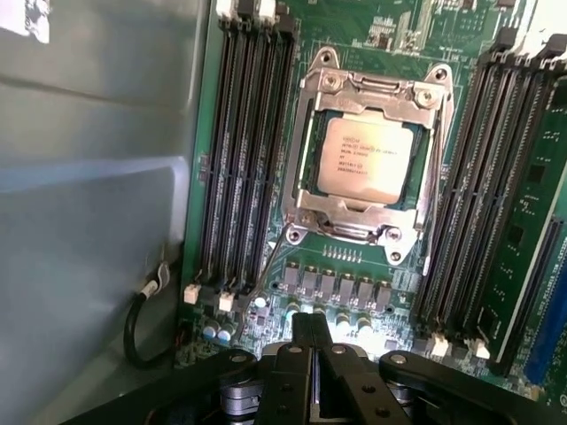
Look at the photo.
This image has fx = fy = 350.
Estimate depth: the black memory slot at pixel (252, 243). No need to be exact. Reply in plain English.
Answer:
The estimated depth of the black memory slot at pixel (252, 243) from the camera is 8in.
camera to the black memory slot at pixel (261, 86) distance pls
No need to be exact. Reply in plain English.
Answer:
The black memory slot at pixel (261, 86) lies at roughly 7in from the camera.
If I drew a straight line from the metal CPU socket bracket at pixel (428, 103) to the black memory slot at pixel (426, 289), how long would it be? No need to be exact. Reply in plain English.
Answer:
The real-world distance between the metal CPU socket bracket at pixel (428, 103) and the black memory slot at pixel (426, 289) is approximately 4in.
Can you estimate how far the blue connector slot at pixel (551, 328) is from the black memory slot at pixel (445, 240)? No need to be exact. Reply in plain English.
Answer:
Taking depth into account, the black memory slot at pixel (445, 240) and the blue connector slot at pixel (551, 328) are 3in apart.
